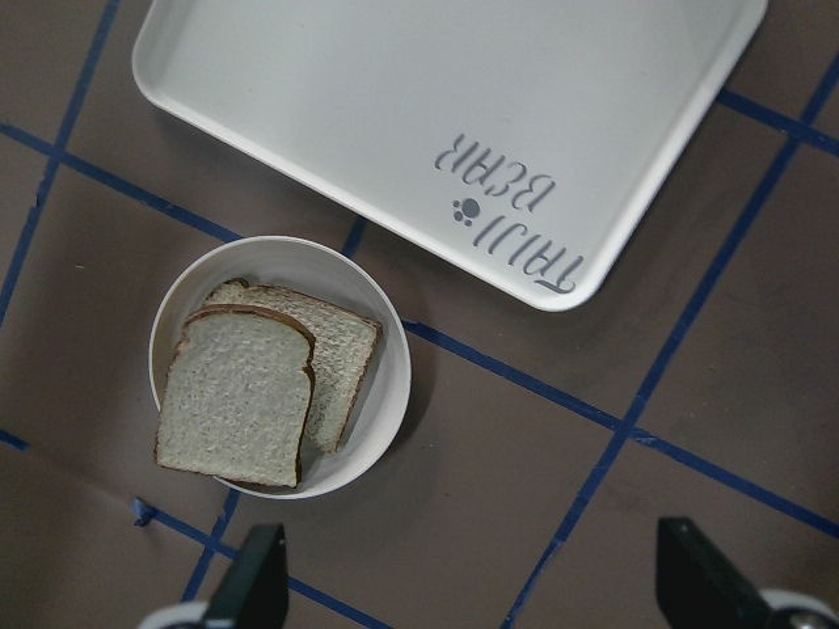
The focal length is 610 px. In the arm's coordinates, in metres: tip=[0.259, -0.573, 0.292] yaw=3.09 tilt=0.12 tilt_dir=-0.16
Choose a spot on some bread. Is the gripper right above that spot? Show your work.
Bread: pixel (240, 383)
Spot straight below the gripper: (488, 360)
Error right in the picture ≈ -0.176 m
Error up in the picture ≈ -0.011 m
Picture right, in the arm's axes = (cos(yaw), sin(yaw)) = (cos(3.09), sin(3.09)) = (-0.999, 0.052)
Picture up, in the arm's axes = (-sin(yaw), cos(yaw)) = (-0.052, -0.999)
Move = error right · picture right + error up · picture up = -0.176 · (-0.999, 0.052) + (-0.011) · (-0.052, -0.999) = (0.176, 0.002) m
Target = tip + move = (0.259, -0.573) + (0.176, 0.002) = (0.435, -0.571) m
Distance to move = √(0.176² + 0.002²) = 0.176 m
Lined up (within 0.02 m)? 0.176 ≥ 0.02, so no
